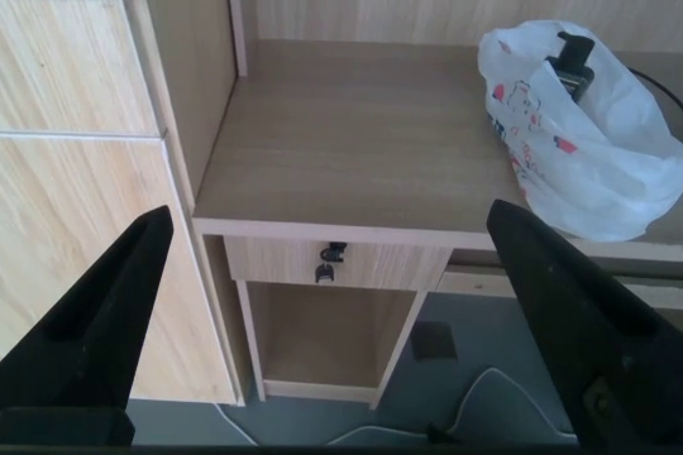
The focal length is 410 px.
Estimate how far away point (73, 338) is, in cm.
8.4
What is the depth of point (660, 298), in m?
0.570
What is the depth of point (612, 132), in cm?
54.1
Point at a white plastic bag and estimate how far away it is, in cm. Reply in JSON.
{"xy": [593, 139], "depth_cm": 41.8}
